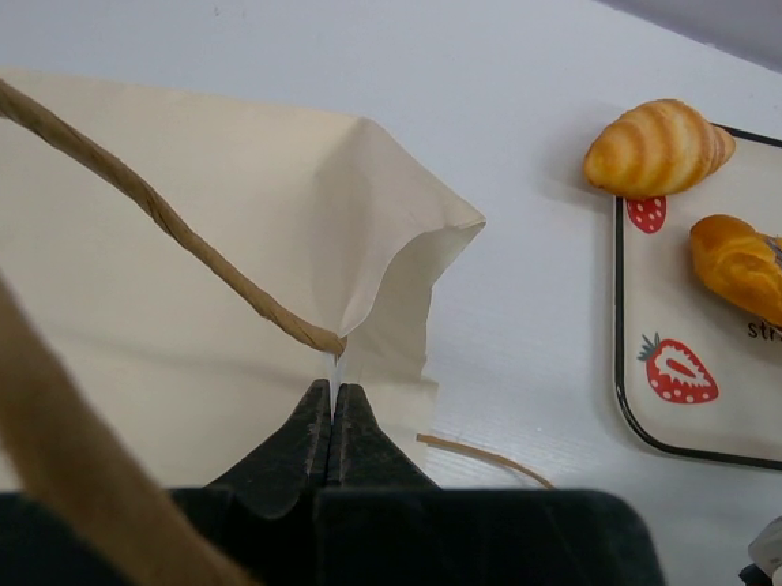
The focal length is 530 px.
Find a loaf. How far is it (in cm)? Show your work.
Position in the image: (744, 266)
Endpoints: (731, 303), (759, 232)
Apparent size = √((759 - 731)² + (303 - 232)²) = 76 px
Actual size ≈ 5.0 cm
Distance from the camera = focal length × actual size / apparent size = 530 × 5.0 / 76 = 34.9 cm
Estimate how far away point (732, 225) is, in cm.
36.0
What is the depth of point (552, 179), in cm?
39.7
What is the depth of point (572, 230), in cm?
39.0
